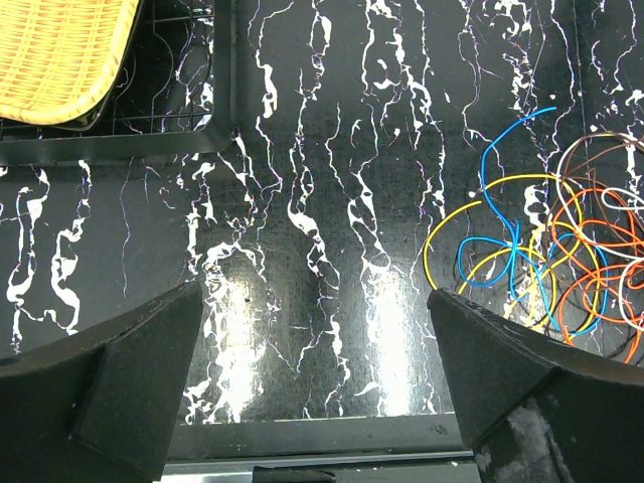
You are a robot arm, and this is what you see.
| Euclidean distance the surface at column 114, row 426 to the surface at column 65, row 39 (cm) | 36.4 |
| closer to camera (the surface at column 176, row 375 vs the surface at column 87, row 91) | surface at column 176, row 375 |
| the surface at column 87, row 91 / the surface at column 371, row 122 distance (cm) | 24.1 |
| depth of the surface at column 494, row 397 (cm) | 9.8 |
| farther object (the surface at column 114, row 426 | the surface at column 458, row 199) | surface at column 458, row 199 |
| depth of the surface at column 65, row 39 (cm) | 32.6 |
